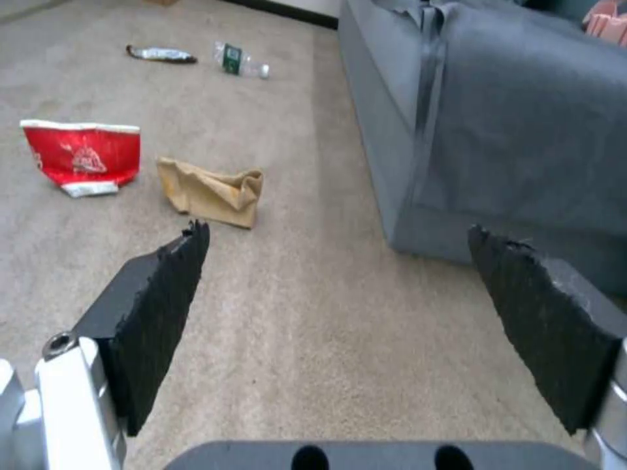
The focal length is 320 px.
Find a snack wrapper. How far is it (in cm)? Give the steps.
Location: (160, 53)
Edges: (126, 51), (196, 58)
Size in pixels = sqrt((196 - 126)**2 + (58 - 51)**2) = 70 px
Actual size ~ 21.2 cm
Depth = focal length * actual size / size in pixels = 320 * 21.2 / 70 = 96.9 cm
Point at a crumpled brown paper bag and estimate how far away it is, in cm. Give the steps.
Location: (211, 192)
Edges: (162, 187), (258, 200)
Size in pixels = sqrt((258 - 162)**2 + (200 - 187)**2) = 97 px
Actual size ~ 17.0 cm
Depth = focal length * actual size / size in pixels = 320 * 17.0 / 97 = 56.1 cm
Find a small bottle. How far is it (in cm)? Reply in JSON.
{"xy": [238, 59], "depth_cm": 102.9}
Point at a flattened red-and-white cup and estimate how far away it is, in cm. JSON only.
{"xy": [81, 157], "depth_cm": 53.6}
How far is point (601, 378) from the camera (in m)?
0.077
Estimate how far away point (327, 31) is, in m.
1.762
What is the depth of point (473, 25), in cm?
39.7
